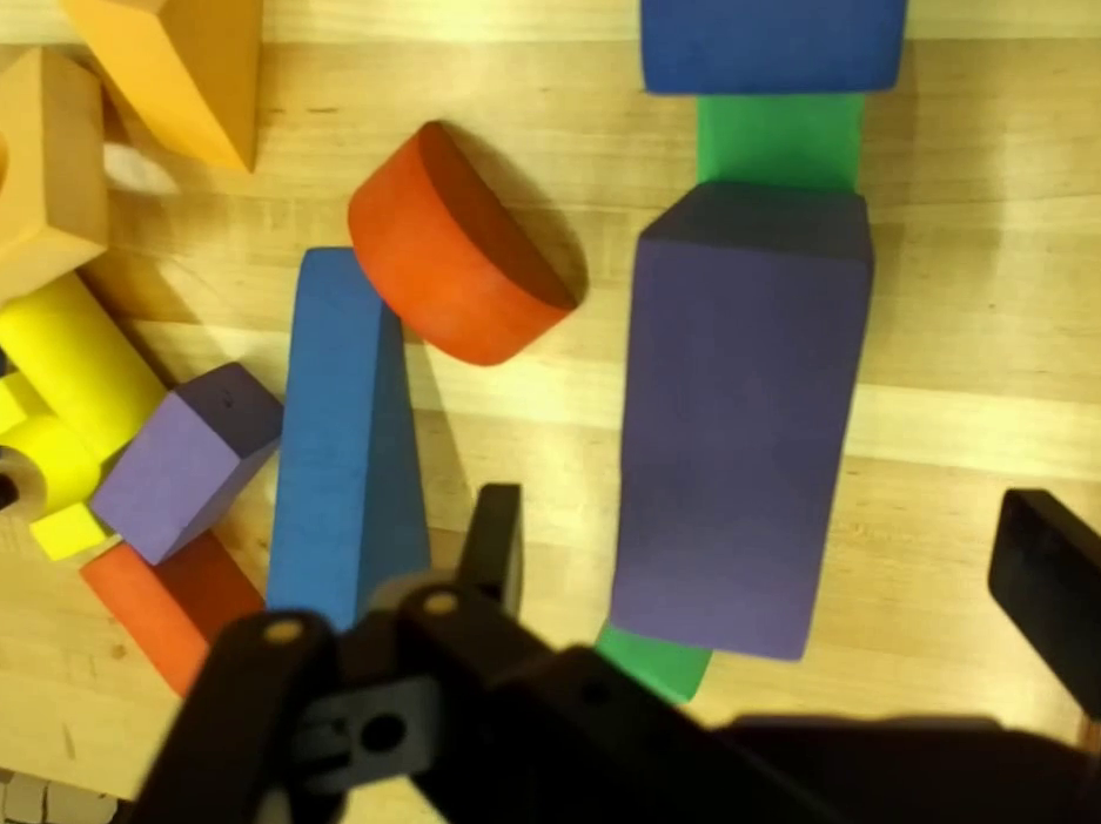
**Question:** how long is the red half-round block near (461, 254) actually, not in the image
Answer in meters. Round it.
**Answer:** 0.07 meters

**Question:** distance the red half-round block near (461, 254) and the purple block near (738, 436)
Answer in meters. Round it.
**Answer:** 0.15 meters

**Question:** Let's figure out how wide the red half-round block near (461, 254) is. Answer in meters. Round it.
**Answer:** 0.05 meters

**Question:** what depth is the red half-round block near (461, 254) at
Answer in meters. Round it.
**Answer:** 0.26 meters

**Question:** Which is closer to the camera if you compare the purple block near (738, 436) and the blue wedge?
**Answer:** The purple block

